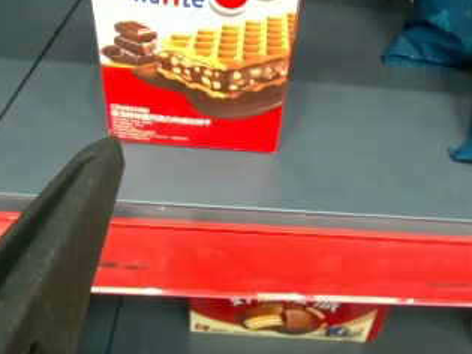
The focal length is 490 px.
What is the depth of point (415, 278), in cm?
29.2
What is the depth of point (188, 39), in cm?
27.0
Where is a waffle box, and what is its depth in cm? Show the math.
Position in the image: (195, 27)
Endpoints: (95, 26), (295, 26)
Apparent size = 295 - 95 = 200 px
Actual size ≈ 10.9 cm
Distance = focal length * actual size / apparent size = 490 * 10.9 / 200 = 26.7 cm
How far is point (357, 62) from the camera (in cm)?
42.0
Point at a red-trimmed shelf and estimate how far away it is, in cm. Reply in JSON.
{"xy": [250, 260], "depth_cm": 27.8}
